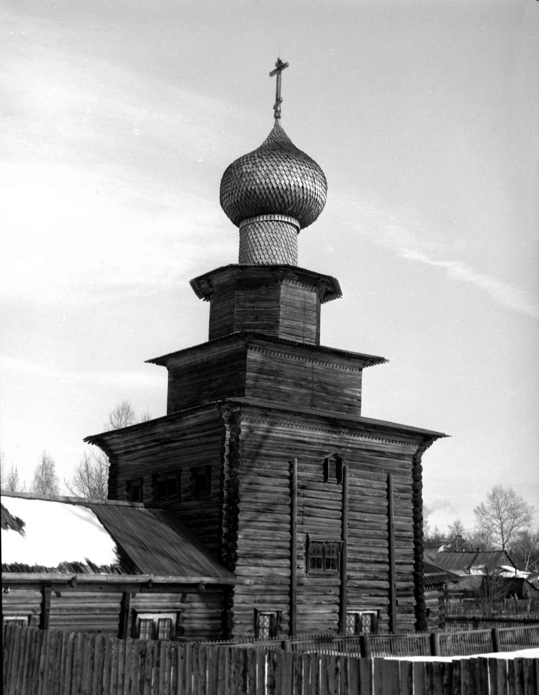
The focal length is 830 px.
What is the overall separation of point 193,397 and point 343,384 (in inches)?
184

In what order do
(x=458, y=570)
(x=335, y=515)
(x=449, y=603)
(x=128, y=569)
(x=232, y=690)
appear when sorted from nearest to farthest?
(x=232, y=690)
(x=128, y=569)
(x=335, y=515)
(x=449, y=603)
(x=458, y=570)

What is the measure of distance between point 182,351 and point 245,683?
17.1 metres

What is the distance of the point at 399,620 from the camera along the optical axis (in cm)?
2370

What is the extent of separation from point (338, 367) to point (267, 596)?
25.0 ft

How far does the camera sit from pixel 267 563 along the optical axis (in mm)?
21453

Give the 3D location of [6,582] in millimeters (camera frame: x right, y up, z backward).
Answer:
(-5498, -4907, -17250)

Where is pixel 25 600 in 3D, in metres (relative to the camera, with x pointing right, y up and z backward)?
(-5.23, -5.42, -17.67)

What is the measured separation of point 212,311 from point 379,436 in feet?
21.9

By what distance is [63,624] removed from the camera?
18125mm

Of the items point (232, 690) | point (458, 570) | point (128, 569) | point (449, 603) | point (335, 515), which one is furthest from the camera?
point (458, 570)

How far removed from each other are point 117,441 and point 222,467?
6178mm

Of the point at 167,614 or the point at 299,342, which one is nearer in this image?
the point at 167,614

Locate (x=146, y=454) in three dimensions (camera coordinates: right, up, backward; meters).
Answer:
(-3.79, -3.30, -25.50)

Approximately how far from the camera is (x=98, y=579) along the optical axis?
18312 millimetres

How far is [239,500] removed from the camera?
21.4 metres

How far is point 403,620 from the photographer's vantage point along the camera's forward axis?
2378 centimetres

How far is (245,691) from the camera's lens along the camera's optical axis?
31.6 feet

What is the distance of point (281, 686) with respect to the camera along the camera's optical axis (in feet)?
30.5

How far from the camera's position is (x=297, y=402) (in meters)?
24.5

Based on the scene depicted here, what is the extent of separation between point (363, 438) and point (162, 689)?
1460 cm

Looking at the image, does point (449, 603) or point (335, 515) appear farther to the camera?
point (449, 603)

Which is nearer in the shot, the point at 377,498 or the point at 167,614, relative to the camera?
the point at 167,614
